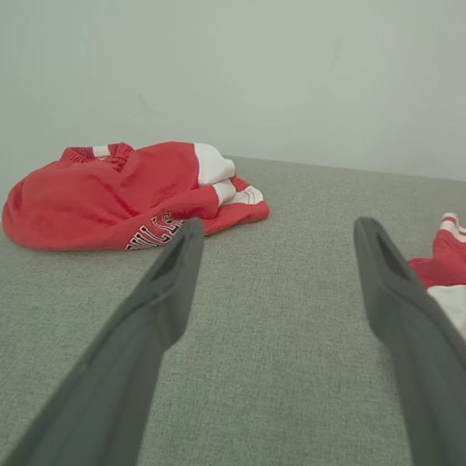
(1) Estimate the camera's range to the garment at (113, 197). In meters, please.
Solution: Around 0.328 m.
